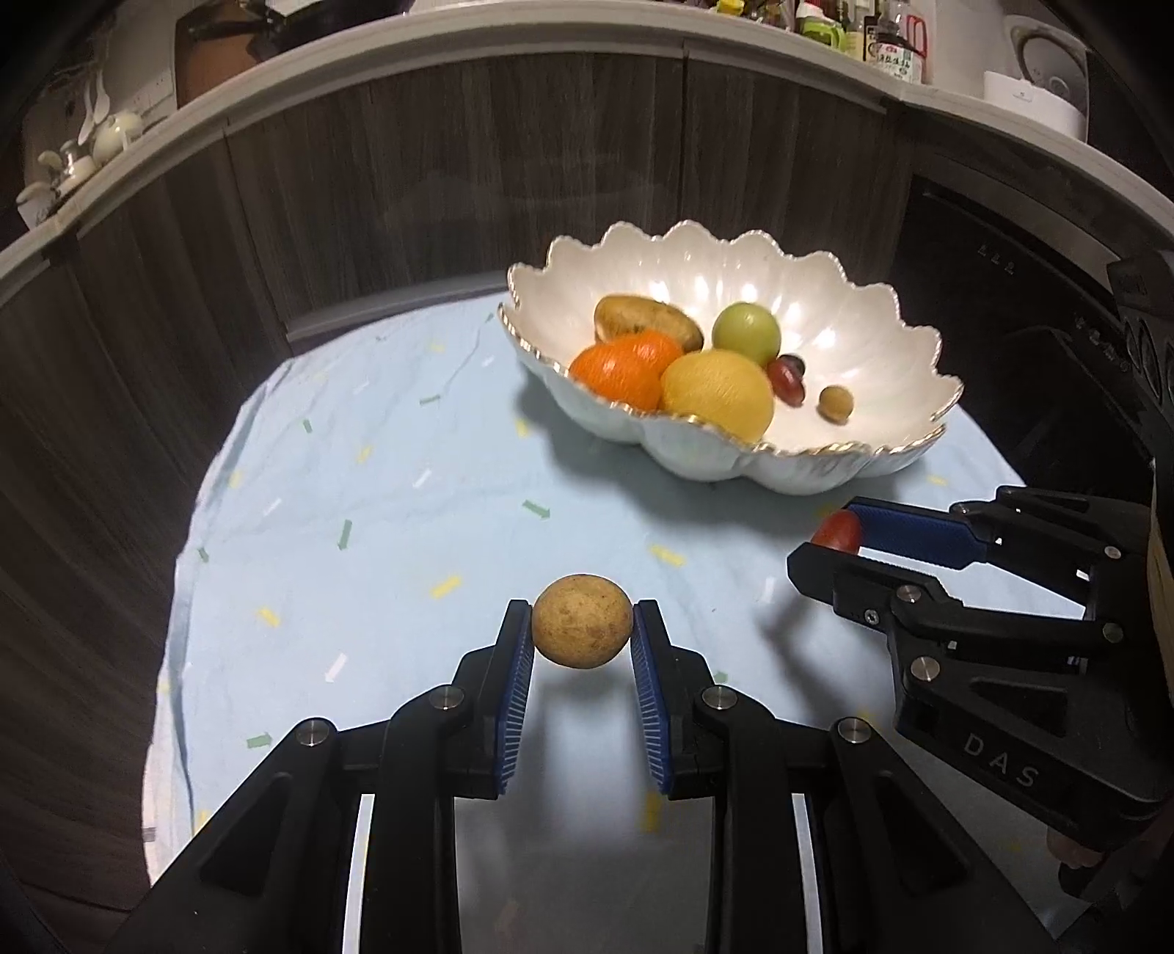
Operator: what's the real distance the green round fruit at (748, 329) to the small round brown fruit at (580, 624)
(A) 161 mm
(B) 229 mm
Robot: B
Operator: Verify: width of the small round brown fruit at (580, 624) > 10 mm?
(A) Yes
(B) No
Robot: A
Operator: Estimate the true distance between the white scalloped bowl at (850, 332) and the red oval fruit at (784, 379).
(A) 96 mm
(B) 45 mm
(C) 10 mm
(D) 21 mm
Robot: A
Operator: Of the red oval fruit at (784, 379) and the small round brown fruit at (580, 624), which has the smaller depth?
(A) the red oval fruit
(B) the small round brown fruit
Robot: B
